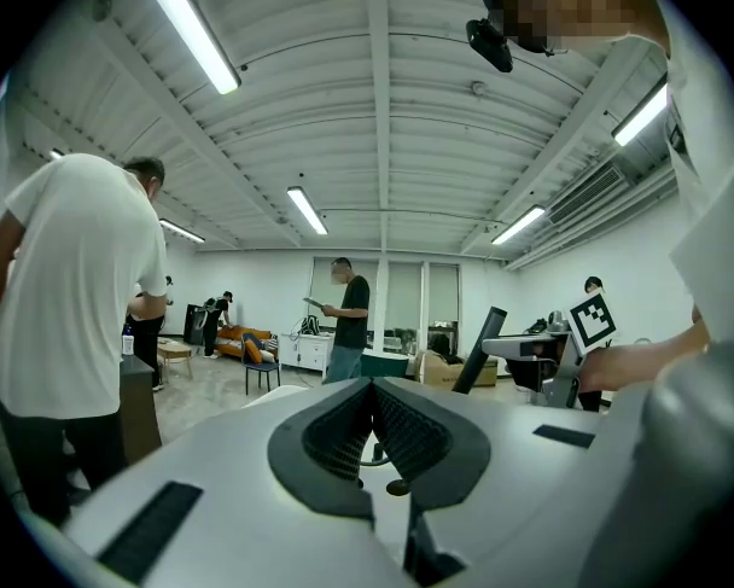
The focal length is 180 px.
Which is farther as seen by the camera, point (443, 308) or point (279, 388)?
point (443, 308)

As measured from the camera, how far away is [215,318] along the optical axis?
10.366 ft

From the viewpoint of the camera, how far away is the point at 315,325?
326.5 cm

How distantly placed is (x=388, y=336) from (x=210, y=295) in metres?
4.621

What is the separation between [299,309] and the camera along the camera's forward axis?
12.430 feet

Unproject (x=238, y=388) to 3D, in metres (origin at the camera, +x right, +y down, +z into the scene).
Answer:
(-1.805, 1.335, 2.080)

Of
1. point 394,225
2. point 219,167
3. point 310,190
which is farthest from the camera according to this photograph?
point 394,225

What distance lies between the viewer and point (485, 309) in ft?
11.232

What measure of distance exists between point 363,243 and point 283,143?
7.990ft

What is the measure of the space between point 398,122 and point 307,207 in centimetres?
143.6

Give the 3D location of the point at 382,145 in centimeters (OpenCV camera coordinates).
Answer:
(13.5, -132.6, 134.2)

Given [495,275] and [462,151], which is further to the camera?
[495,275]

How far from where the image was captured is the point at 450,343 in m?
3.548

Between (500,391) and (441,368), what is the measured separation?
1170mm

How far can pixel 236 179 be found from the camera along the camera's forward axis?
5.602 feet

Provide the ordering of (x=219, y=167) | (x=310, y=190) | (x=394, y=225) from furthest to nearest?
(x=394, y=225) > (x=310, y=190) > (x=219, y=167)

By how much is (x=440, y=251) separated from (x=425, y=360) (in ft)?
7.051

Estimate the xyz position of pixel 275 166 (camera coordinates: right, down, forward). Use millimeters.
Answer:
(-1075, -1507, 1735)

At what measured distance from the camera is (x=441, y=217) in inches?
104.08

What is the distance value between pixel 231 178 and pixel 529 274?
5317 millimetres

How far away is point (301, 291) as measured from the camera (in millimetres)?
3851

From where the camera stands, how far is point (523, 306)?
321.4 centimetres

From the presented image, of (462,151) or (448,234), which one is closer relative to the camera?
(462,151)
